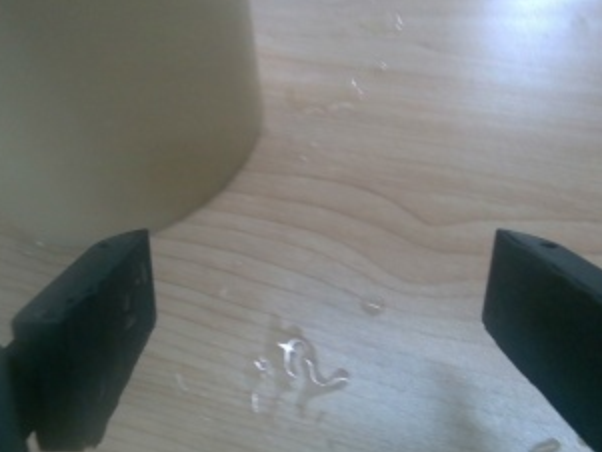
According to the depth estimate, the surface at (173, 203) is 17.1 cm from the camera.
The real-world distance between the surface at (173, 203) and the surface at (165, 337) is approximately 5.2 cm.
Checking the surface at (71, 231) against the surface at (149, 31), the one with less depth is the surface at (149, 31).
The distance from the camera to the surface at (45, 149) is 13.4 cm.
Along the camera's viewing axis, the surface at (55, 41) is 11.1 cm out.
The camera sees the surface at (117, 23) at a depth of 11.7 cm.
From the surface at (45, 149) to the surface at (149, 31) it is 5.0 cm.
